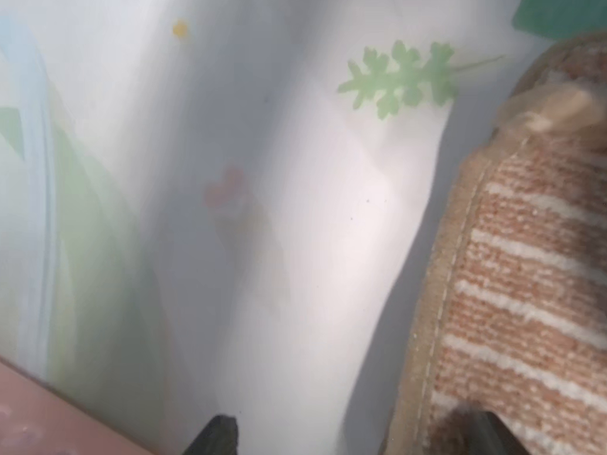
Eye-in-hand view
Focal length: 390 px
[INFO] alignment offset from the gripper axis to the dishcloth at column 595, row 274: Right: 2.3 inches; up: 1.0 inches.
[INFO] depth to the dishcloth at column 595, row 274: 3.8 inches.
